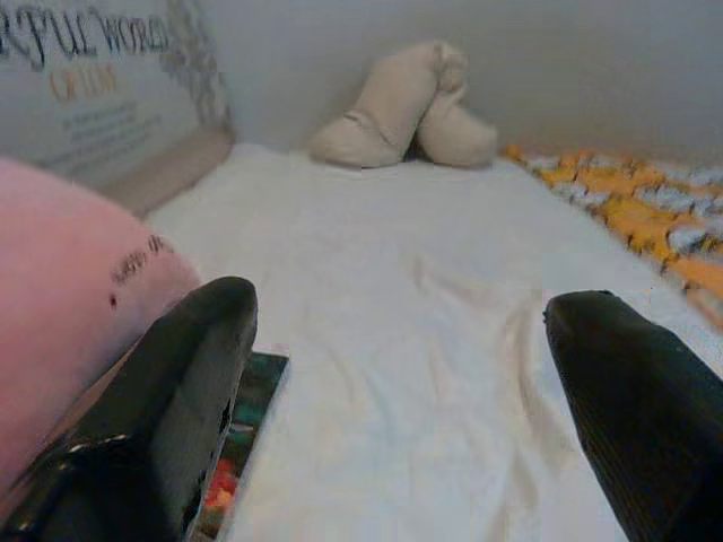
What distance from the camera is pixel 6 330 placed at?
0.291 metres

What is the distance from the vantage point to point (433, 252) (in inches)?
27.20

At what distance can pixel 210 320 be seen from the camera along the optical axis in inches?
3.10

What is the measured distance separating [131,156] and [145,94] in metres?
0.143

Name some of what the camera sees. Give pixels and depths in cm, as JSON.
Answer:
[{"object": "book", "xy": [243, 419], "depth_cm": 36.9}]

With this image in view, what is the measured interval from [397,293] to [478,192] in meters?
0.485

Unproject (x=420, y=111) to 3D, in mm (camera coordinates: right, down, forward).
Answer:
(138, -404, 1149)

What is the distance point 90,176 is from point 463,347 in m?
0.604

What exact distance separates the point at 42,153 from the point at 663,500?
0.722 m

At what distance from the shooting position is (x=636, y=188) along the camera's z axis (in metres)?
1.029

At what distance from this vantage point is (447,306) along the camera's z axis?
0.549 metres

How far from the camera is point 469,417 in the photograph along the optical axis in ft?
1.270

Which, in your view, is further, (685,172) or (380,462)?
(685,172)

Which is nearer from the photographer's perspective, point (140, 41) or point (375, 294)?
point (375, 294)

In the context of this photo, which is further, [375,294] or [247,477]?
[375,294]

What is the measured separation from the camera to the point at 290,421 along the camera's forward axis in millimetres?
376

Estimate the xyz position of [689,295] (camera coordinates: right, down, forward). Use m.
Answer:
(0.415, 0.028, 0.588)

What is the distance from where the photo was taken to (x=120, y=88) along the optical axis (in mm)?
784
